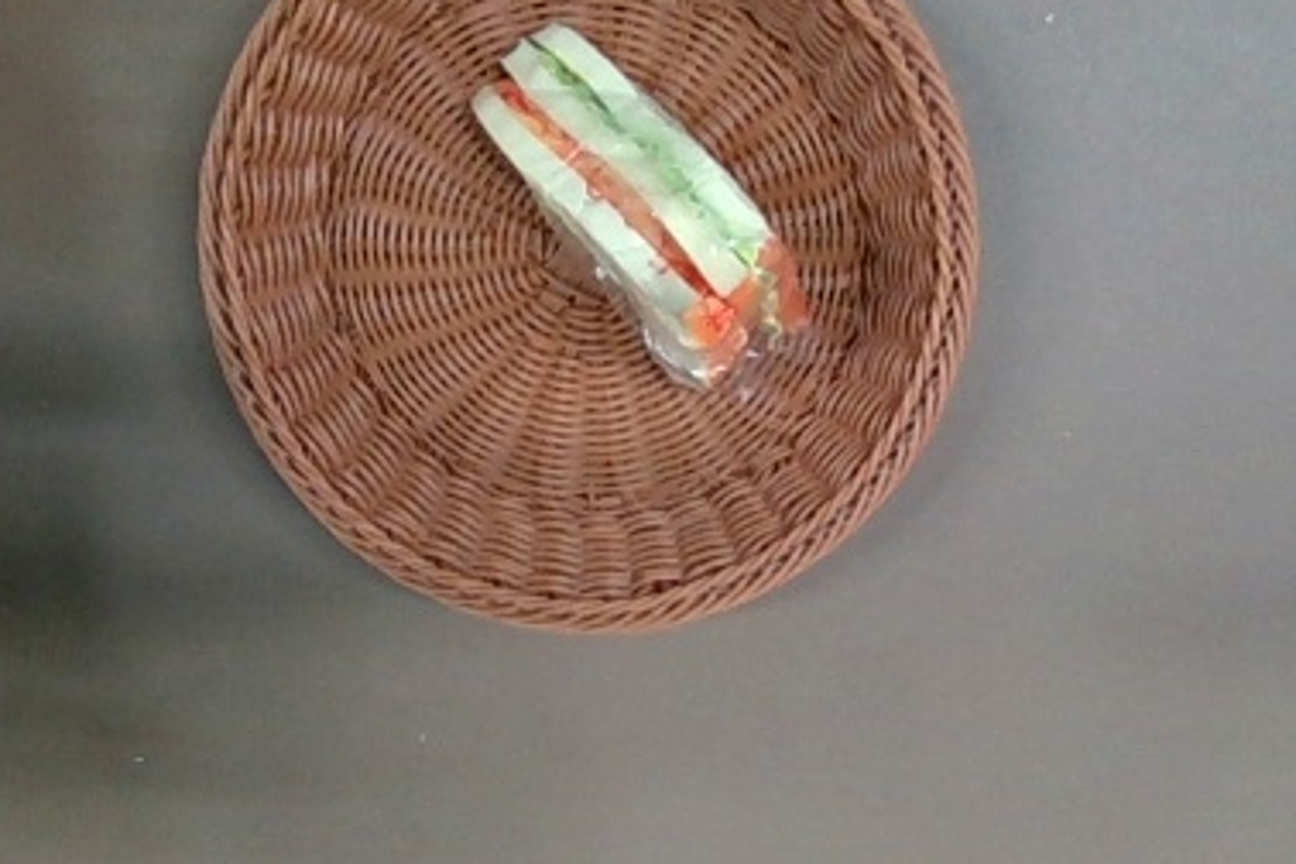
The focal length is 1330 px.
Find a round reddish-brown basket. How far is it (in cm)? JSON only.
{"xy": [392, 375], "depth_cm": 55.4}
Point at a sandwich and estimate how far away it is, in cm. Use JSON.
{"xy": [639, 200], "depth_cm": 44.5}
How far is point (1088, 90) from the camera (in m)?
0.53
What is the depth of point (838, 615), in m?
0.59
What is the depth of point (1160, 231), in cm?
54.4
